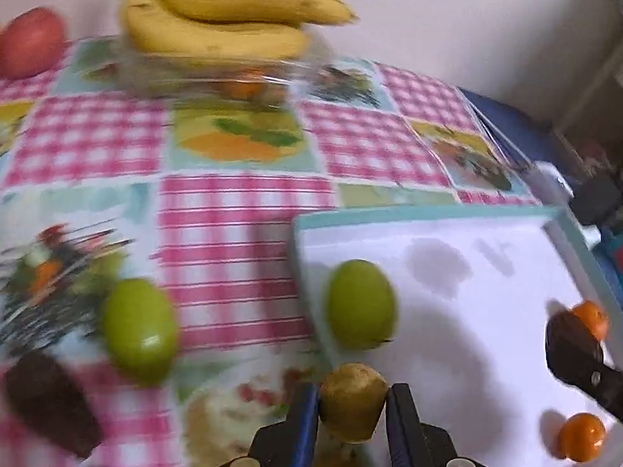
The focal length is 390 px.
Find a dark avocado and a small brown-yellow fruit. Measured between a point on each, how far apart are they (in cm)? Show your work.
Dark avocado: at (49, 408), depth ≈ 12.5 cm
Small brown-yellow fruit: at (352, 400), depth ≈ 12.0 cm
Difference across the image ≈ 13.0 cm
Depth difference = 12.5 - 12.0 = 0.5 cm
Distance = sqrt(difference across the image^2 + depth difference^2) = sqrt(13.0^2 + 0.5^2) = 13.0 cm
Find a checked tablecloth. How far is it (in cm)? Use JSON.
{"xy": [239, 206], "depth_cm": 24.2}
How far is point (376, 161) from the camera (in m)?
0.31
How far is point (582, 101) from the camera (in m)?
0.53
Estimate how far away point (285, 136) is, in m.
0.29
